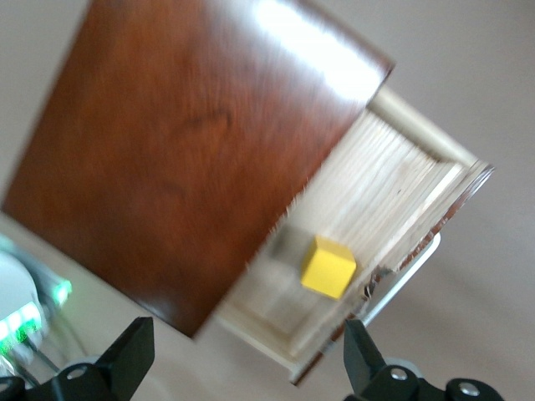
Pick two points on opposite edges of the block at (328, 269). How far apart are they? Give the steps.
Real size ≈ 6.1 cm
Opposite edges: (318, 292), (339, 245)
Apparent size = √((339 − 318)² + (292 − 245)²) = 51 px
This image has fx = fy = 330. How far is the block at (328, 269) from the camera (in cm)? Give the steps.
Depth = focal length × real size ÷ apparent size = 330 × 6.1 ÷ 51 = 39.5 cm
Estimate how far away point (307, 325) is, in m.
0.419
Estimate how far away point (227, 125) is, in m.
0.298
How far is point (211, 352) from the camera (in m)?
0.605
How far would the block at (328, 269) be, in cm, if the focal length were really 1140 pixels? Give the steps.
Depth = focal length × real size ÷ apparent size = 1140 × 6.1 ÷ 51 = 136.4 cm
